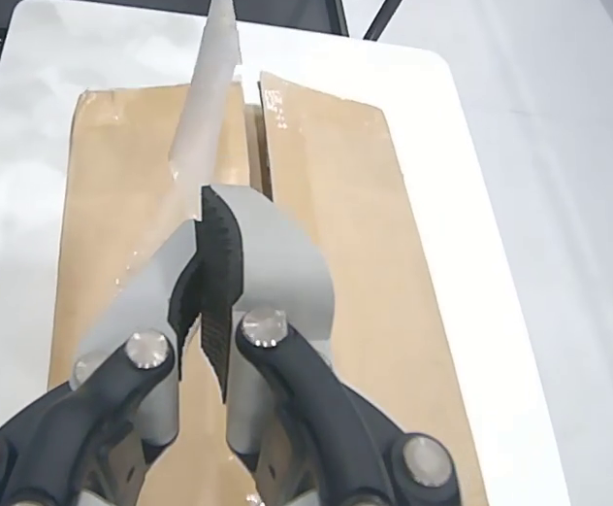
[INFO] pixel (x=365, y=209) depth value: 33.9 cm
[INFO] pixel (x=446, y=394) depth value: 31.6 cm
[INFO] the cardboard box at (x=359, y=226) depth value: 33.2 cm
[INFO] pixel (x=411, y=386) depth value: 30.6 cm
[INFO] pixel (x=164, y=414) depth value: 8.4 cm
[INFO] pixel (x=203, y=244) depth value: 10.8 cm
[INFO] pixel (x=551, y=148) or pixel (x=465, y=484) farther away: pixel (x=551, y=148)
